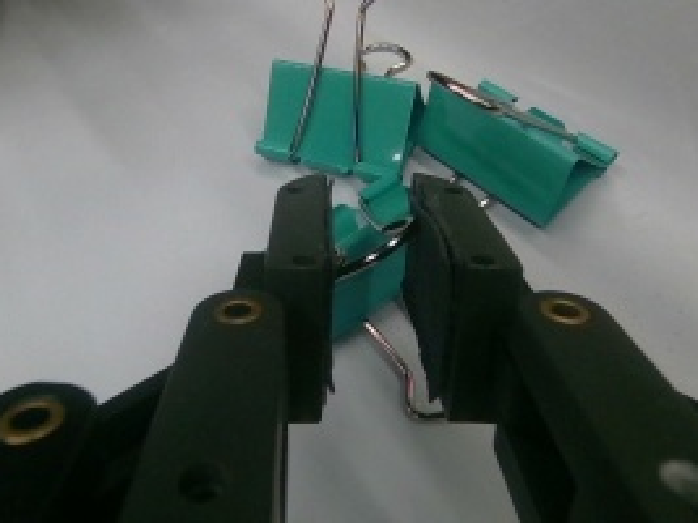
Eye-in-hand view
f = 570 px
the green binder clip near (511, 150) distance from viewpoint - 13.2 centimeters.
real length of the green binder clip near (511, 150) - 4.2 centimeters.
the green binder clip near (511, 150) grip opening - 2.1 centimeters.
